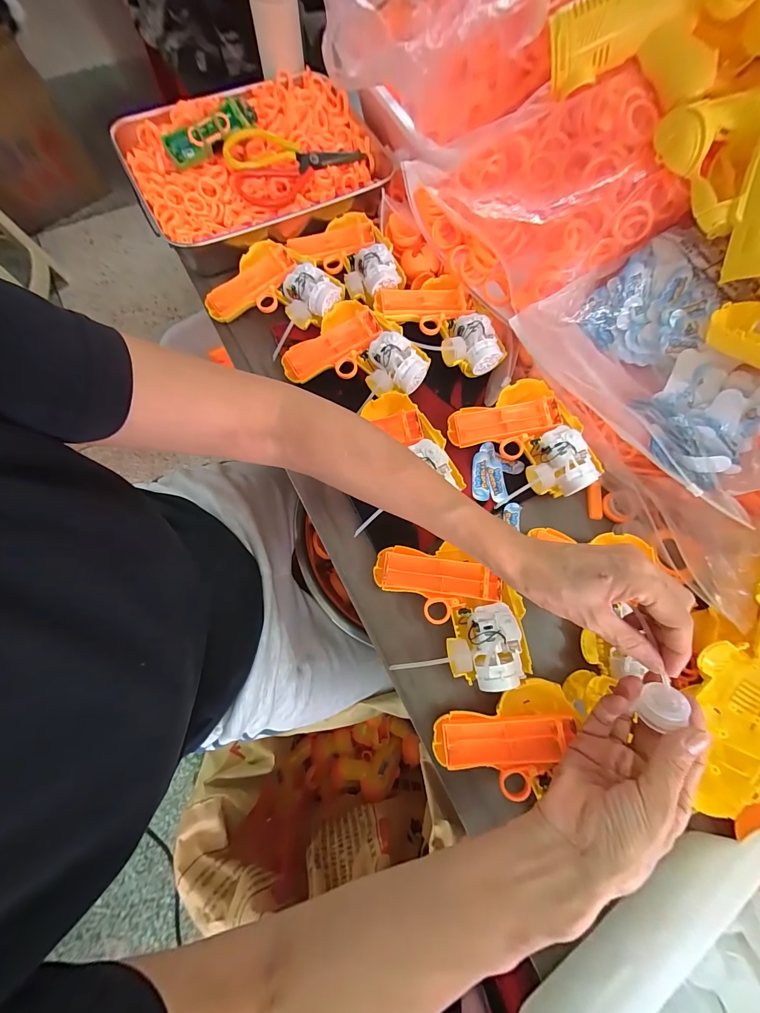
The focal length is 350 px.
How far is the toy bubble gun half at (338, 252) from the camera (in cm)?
43.7
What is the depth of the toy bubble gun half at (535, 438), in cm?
37.8
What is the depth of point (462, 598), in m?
0.309
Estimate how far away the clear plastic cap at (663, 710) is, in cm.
24.8
